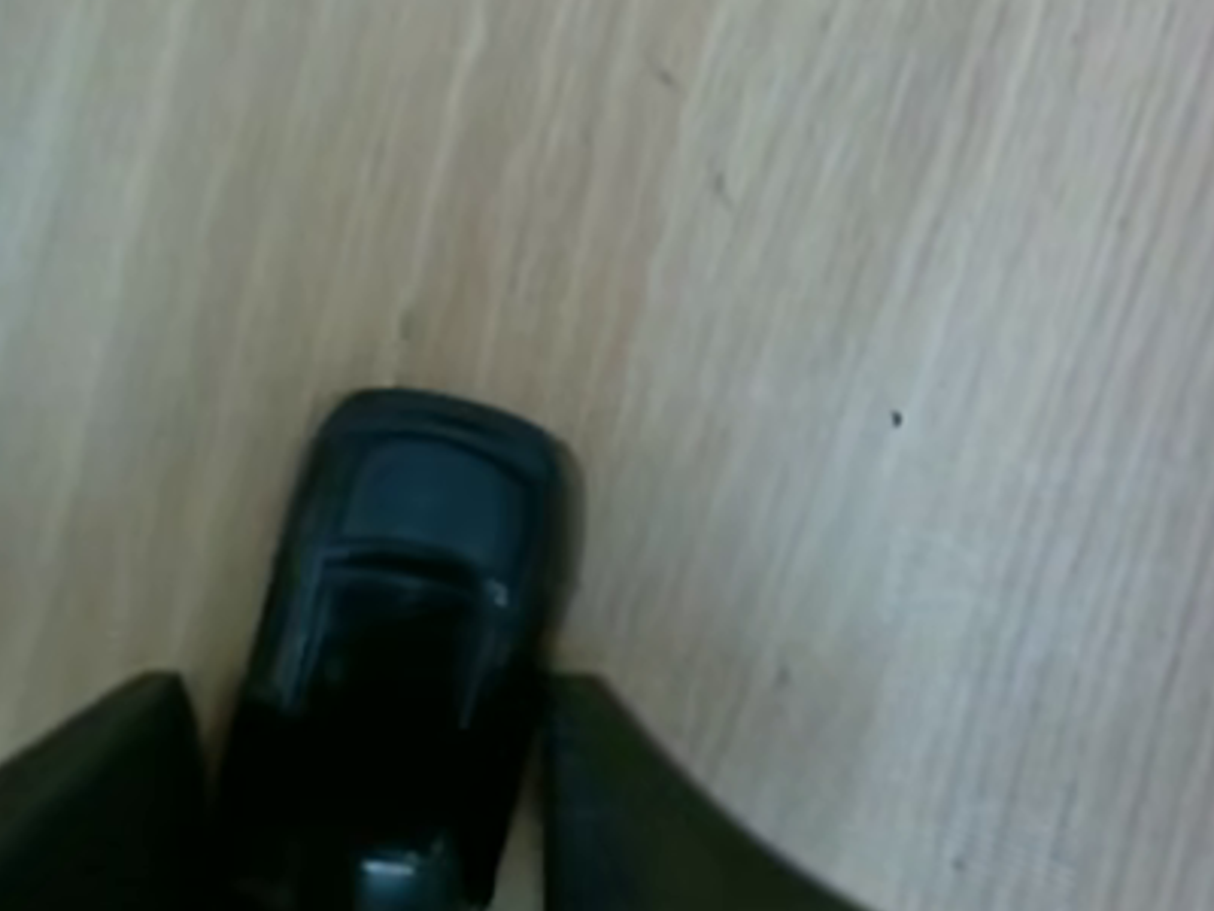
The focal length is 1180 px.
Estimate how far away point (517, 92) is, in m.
0.125
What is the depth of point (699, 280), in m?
0.126
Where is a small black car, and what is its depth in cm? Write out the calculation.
Location: (396, 636)
Edge pixels: (238, 698), (520, 774)
Apparent size = sqrt((520 - 238)^2 + (774 - 698)^2) = 292 px
True size: about 2.7 cm
Distance from the camera = focal length * true size / apparent size = 1180 * 2.7 / 292 = 10.9 cm
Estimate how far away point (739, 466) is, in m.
0.126
